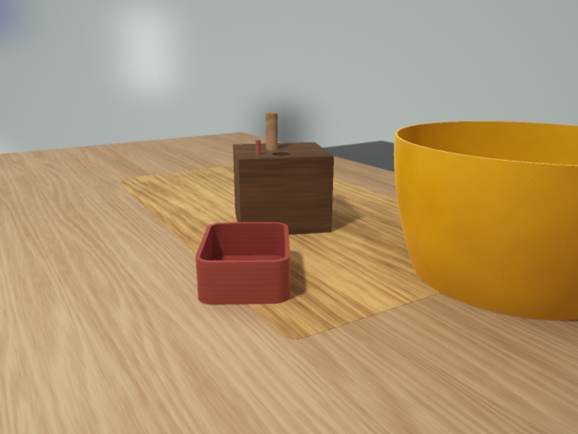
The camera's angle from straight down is 72 degrees.
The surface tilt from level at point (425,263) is 73 degrees.
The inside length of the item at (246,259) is 3in.
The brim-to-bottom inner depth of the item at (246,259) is 1in.
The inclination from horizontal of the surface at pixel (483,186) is 85 degrees.
